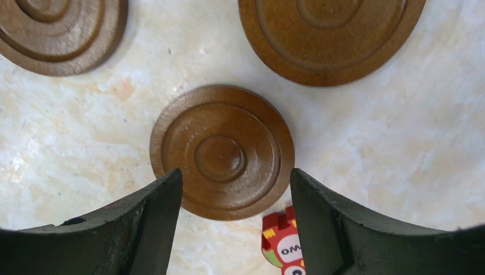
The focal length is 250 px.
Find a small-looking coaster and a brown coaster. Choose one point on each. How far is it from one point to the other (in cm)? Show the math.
Small-looking coaster: pixel (61, 34), depth ≈ 16.7 cm
Brown coaster: pixel (221, 137), depth ≈ 18.3 cm
Offset in the image plane ≈ 12.9 cm
Depth offset = 18.3 - 16.7 = 1.6 cm
Straight-line distance = sqrt(offset in the image plane^2 + depth offset^2) = sqrt(12.9^2 + 1.6^2) = 13.0 cm
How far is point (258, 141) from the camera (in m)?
0.181
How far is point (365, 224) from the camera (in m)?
0.068
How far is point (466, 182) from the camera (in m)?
0.188
